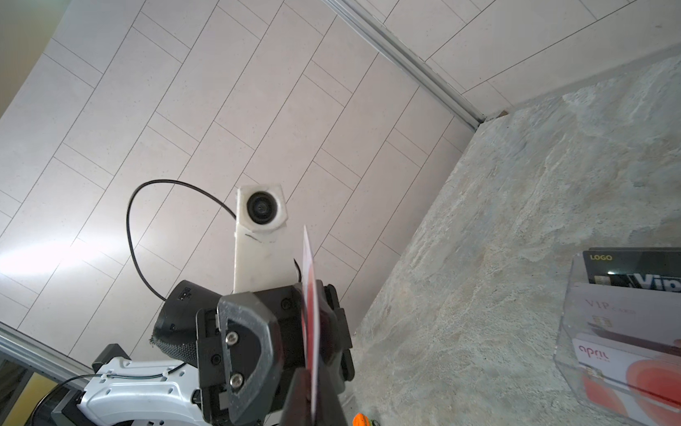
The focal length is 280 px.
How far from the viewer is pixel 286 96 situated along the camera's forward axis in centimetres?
69.4

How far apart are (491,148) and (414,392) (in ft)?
1.599

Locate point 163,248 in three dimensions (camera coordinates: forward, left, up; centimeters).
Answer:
(64.7, 44.6, -8.3)

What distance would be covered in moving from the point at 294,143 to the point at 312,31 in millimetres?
260

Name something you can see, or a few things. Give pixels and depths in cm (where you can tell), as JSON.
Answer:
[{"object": "clear plastic box", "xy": [566, 356]}, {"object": "Vip card", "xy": [653, 277]}, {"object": "pale pink card", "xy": [631, 313], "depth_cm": 24.8}]

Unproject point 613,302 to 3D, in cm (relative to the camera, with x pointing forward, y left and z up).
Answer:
(25.9, -22.6, -7.0)

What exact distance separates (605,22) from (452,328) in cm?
46.1

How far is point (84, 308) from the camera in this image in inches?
24.11

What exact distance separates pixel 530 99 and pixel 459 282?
39.3cm

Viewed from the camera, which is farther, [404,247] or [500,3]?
[404,247]

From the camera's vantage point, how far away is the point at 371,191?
2.476 ft

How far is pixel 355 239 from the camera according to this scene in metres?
0.753

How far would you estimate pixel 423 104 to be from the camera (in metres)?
0.767

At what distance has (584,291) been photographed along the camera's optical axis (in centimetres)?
27.7

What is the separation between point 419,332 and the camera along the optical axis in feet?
1.677

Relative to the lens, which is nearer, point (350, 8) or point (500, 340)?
point (500, 340)

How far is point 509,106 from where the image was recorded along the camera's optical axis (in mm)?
668

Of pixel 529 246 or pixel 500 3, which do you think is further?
pixel 500 3
